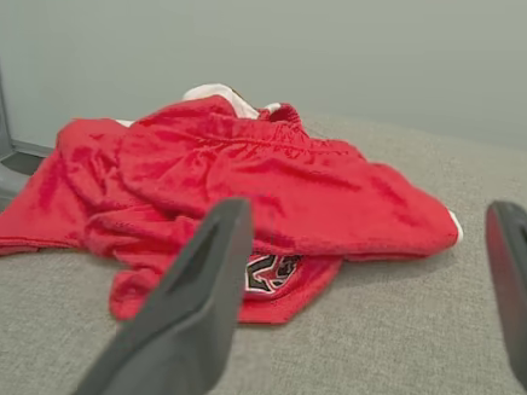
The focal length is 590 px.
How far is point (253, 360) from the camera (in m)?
0.259
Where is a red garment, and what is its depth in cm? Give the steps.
Pixel: (125, 186)
Opposite edges: (12, 202), (451, 217)
Apparent size = sqrt((451 - 12)**2 + (217 - 202)**2) = 439 px
Real size ~ 24.9 cm
Distance = focal length * real size / apparent size = 590 * 24.9 / 439 = 33.5 cm
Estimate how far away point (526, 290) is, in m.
0.083
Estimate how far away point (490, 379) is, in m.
0.263
